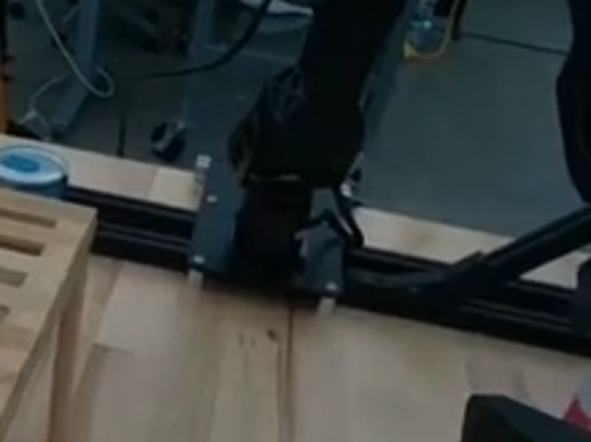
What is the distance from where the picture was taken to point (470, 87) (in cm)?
419.5

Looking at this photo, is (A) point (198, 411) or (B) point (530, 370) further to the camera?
(B) point (530, 370)

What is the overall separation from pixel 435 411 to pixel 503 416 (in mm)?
542

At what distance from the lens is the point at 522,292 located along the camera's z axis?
30.34 inches

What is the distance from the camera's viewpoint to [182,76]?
10.851 ft

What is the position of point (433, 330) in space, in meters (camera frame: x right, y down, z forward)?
(0.107, 0.089, 0.722)

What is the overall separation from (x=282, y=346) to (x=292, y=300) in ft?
0.221

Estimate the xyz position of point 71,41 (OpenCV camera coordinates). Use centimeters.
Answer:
(-87.0, -69.3, 334.6)

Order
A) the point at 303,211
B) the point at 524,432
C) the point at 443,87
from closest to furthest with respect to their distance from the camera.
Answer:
the point at 524,432 → the point at 303,211 → the point at 443,87

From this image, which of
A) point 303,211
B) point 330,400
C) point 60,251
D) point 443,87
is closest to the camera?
point 60,251

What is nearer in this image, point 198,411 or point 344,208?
point 198,411

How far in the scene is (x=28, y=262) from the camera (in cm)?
37.6

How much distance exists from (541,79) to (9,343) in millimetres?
4412

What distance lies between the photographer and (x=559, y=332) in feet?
2.418

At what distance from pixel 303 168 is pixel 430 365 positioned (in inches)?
6.98

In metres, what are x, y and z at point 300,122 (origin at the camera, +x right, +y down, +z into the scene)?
(0.001, -0.069, 0.633)

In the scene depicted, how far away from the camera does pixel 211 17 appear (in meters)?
3.090

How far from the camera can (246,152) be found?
2.218ft

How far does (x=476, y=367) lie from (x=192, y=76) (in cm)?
284.2

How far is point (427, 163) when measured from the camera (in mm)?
3304

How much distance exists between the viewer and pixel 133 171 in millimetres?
852

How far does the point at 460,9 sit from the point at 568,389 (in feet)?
14.796

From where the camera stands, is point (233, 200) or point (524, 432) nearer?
point (524, 432)
